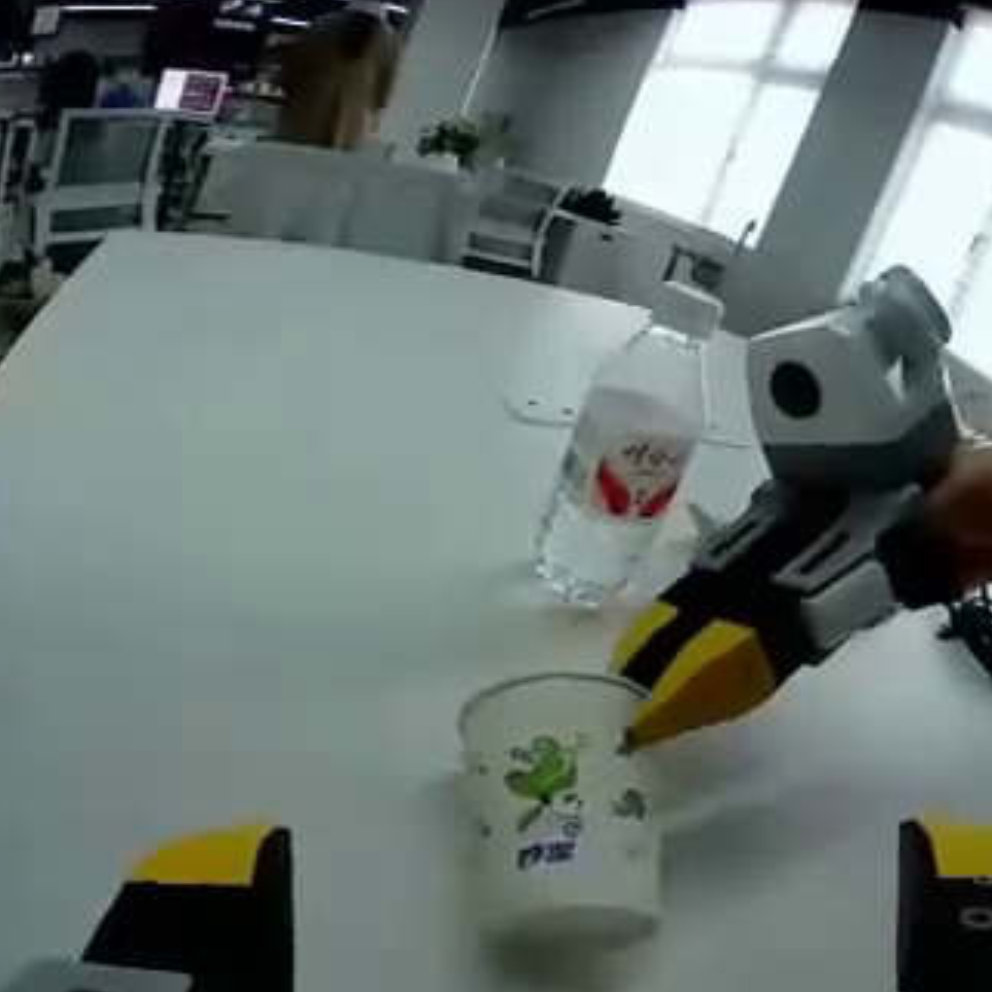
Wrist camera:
Hey, can you tell me if the bottle is wider than 4 centimeters? Format: JSON
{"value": true}
Hey, how would you shift the bottle at pixel column 644, row 421 so it ends up where the white cap at pixel column 684, row 307 is? Use the camera's left/right, up/down and forward/back. Give it in cm. Use signs: + is left and up and forward. Format: JSON
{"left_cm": -1.8, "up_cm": 5.1, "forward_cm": -1.7}
Can you tell whether the paper cup is farther from the camera or closer to it than the white cap at pixel column 684, row 307? Format: JSON
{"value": "closer"}
Image-space vertical direction needed to move the paper cup onto the white cap at pixel column 684, row 307: up or down? Format: JSON
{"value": "up"}
